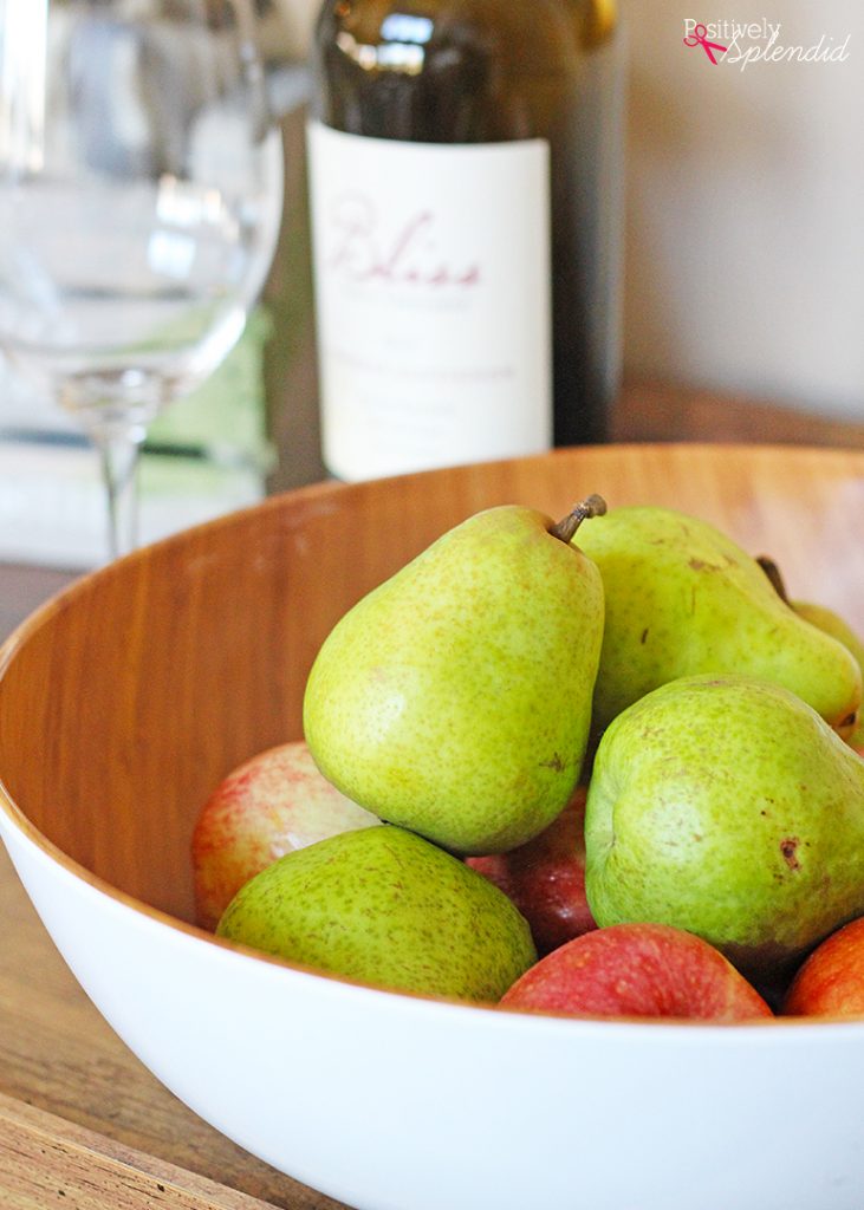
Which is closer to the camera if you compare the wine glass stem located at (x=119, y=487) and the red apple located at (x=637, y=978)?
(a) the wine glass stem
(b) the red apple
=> (b)
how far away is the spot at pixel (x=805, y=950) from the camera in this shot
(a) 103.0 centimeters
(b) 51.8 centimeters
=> (b)
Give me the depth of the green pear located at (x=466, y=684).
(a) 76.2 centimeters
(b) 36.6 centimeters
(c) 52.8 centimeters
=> (c)
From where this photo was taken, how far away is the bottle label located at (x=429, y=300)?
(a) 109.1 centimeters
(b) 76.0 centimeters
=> (b)
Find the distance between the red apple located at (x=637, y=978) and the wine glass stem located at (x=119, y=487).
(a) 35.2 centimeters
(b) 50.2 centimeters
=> (a)
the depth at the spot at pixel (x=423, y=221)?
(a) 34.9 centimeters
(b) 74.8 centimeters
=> (b)
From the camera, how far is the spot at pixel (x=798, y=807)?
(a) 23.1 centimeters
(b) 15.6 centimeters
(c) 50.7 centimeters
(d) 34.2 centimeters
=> (c)
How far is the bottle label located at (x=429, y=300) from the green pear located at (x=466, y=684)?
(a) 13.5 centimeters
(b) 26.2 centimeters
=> (b)
